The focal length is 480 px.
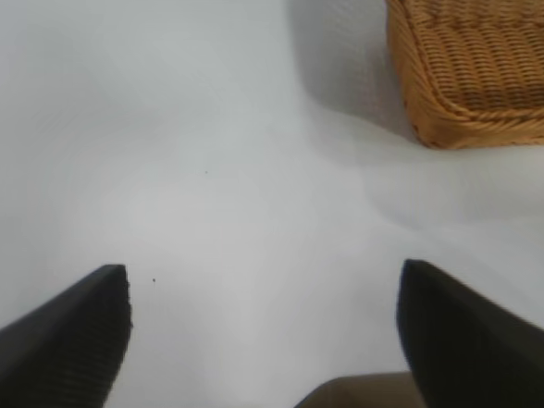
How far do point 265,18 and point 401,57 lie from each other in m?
0.149

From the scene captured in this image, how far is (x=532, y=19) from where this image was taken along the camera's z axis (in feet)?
1.509

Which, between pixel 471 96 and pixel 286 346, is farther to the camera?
pixel 471 96

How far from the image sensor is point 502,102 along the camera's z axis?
1.386 feet

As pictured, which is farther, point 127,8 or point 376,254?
point 127,8

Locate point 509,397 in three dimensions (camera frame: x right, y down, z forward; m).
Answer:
(0.036, 0.030, 0.075)

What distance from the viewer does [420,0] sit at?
0.441 meters

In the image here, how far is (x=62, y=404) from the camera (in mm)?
87

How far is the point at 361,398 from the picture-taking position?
1.090 feet

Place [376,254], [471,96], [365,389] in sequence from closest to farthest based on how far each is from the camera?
[365,389]
[376,254]
[471,96]

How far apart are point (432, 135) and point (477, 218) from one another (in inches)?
3.14

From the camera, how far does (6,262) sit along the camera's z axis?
0.348 metres

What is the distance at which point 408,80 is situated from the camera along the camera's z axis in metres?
0.381

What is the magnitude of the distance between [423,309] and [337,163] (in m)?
0.303

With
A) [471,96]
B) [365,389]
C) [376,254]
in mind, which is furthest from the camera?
[471,96]

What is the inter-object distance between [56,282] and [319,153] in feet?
0.747

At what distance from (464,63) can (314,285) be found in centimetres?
25.1

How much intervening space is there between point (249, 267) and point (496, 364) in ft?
0.949

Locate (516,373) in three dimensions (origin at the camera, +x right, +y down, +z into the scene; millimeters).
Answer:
(36, 25, 73)

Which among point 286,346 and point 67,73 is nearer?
point 286,346

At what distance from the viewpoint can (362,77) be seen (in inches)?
17.44

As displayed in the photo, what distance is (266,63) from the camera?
0.440m

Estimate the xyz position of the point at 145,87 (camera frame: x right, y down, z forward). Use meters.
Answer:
(-0.111, -0.103, 0.419)
